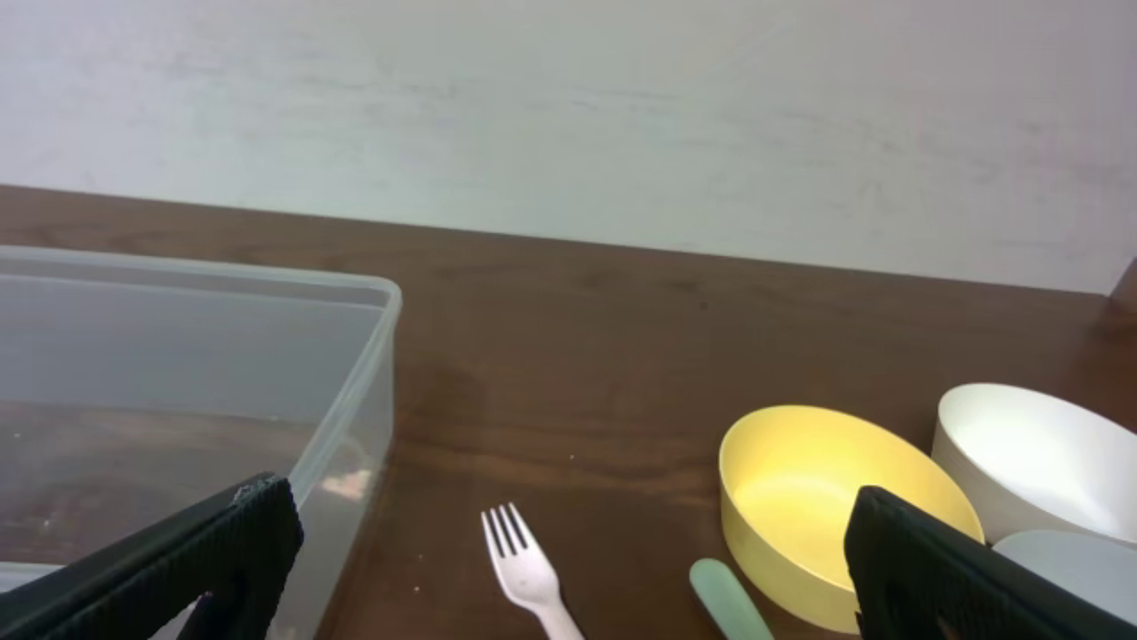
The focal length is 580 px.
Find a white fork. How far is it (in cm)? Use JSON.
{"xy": [526, 576], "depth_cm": 27.2}
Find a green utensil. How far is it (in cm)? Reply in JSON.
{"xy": [729, 603], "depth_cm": 26.7}
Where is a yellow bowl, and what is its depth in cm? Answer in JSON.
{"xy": [803, 454], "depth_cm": 33.3}
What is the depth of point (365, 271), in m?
0.53
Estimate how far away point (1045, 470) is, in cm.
36.4
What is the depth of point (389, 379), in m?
0.32
